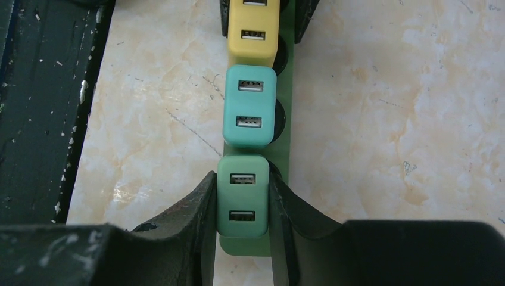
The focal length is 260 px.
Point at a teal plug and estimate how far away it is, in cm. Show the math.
Pixel: (251, 80)
Edge pixels: (247, 147), (251, 65)
Apparent span = √((251 - 247)² + (147 - 65)²) = 82 px
True span ≈ 4.0 cm
Depth = focal length × true span / apparent span = 260 × 4.0 / 82 = 12.7 cm
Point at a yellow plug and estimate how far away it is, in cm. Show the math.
Pixel: (253, 23)
Edge pixels: (228, 32), (277, 33)
Apparent span = √((277 - 228)² + (33 - 32)²) = 49 px
True span ≈ 2.5 cm
Depth = focal length × true span / apparent span = 260 × 2.5 / 49 = 13.3 cm
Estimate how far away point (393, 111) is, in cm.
21.5
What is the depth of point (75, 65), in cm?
20.4
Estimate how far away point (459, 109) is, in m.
0.22
